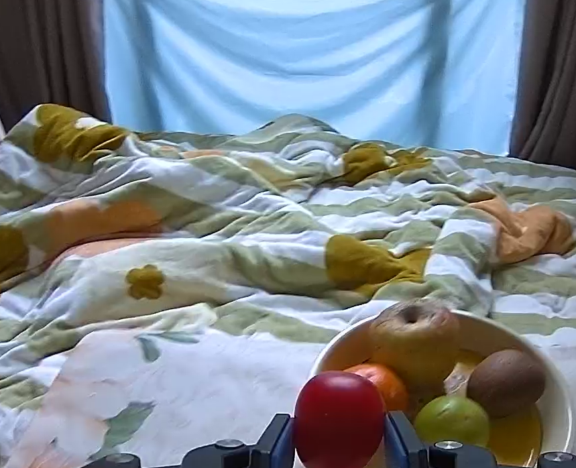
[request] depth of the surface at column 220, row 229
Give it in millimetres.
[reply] around 943 millimetres
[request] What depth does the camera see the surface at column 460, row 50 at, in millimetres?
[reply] around 1410 millimetres
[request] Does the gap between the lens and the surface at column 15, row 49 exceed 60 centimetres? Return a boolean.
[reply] true
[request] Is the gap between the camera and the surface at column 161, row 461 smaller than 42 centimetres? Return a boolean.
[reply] true
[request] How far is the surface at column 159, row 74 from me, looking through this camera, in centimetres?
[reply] around 157.3 centimetres
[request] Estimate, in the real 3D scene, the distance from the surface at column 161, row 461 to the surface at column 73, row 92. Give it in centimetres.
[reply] around 139.9 centimetres
